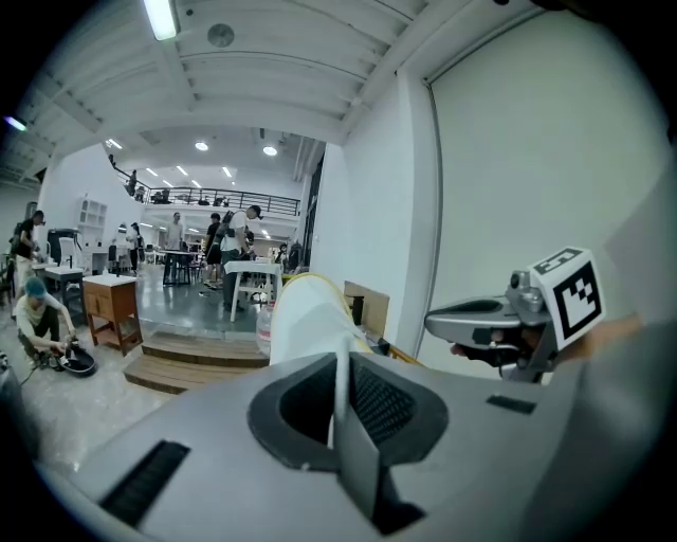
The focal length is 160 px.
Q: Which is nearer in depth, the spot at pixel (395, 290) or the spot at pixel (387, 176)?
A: the spot at pixel (395, 290)
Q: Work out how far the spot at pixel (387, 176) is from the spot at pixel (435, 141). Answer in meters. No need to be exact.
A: roughly 0.36 meters
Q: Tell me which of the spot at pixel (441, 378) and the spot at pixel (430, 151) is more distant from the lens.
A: the spot at pixel (430, 151)
